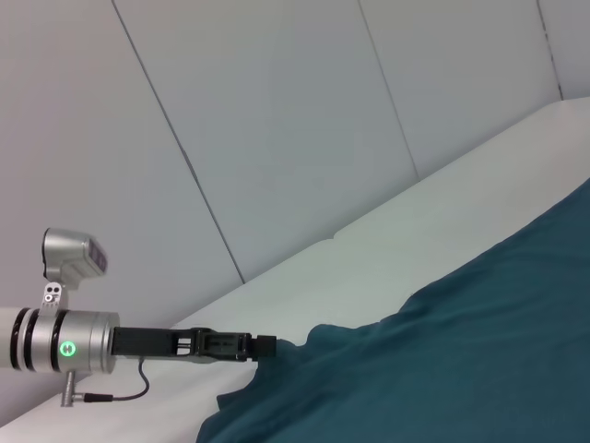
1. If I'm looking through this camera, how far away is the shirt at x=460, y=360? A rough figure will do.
469 millimeters
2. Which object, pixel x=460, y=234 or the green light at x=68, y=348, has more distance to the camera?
pixel x=460, y=234
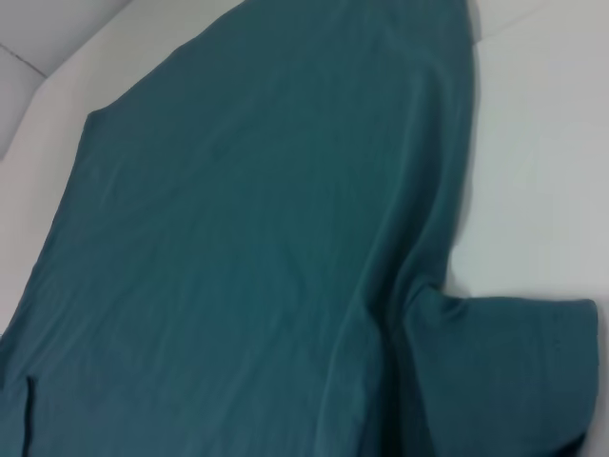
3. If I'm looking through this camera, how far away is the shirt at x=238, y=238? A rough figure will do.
404 millimeters
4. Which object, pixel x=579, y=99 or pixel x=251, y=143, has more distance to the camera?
pixel x=251, y=143
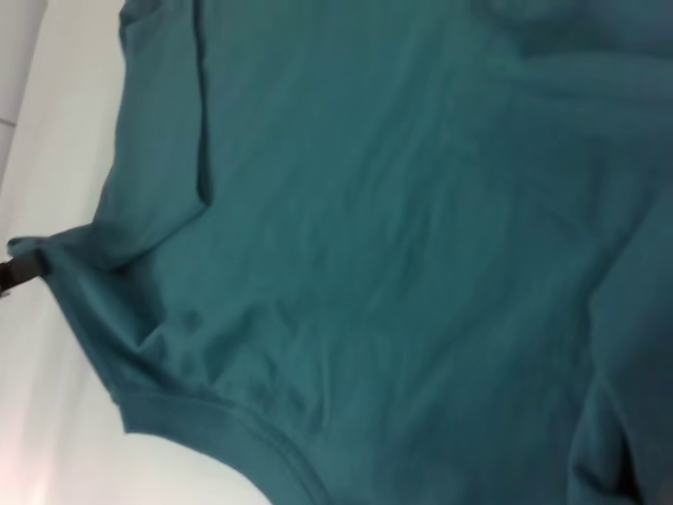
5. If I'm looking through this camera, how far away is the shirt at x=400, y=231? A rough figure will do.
268 millimeters
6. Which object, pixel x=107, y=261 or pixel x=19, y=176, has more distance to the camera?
pixel x=19, y=176
